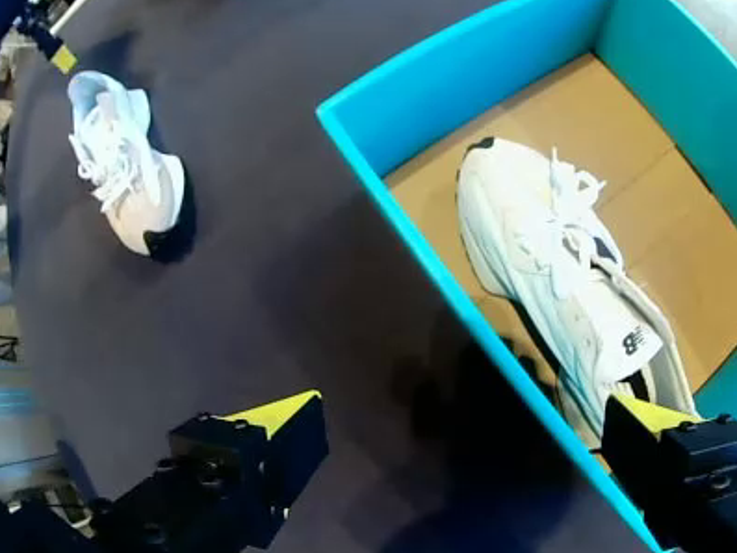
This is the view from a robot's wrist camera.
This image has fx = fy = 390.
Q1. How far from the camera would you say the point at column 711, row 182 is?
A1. ~27.3 cm.

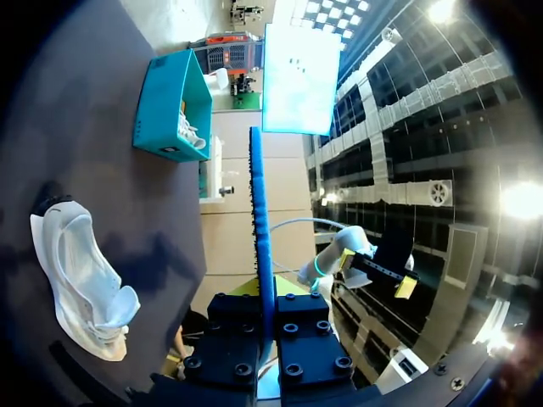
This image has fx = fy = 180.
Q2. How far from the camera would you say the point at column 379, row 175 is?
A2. ~442.7 cm.

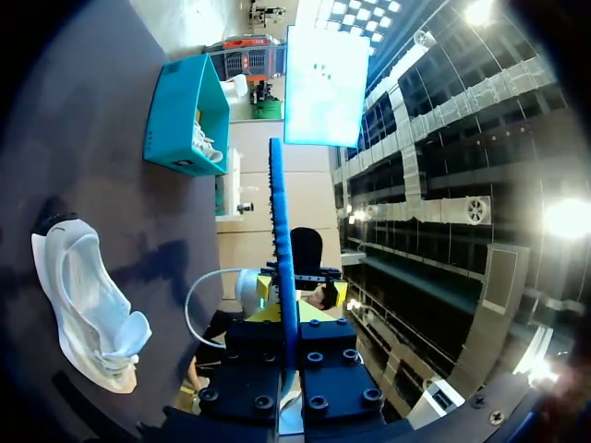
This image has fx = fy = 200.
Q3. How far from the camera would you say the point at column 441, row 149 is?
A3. ~348.9 cm.

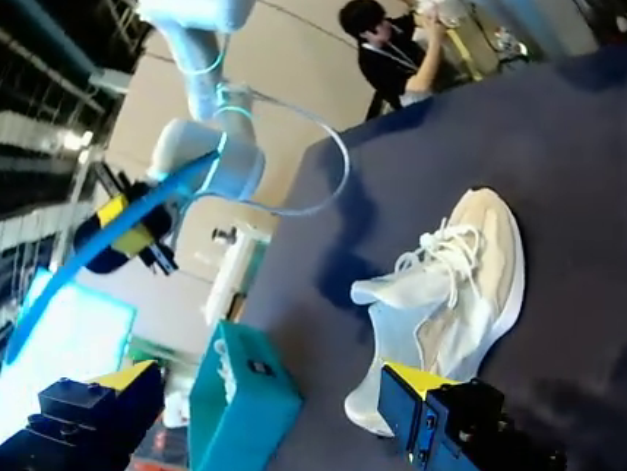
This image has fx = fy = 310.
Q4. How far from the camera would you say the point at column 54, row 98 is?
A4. ~399.8 cm.

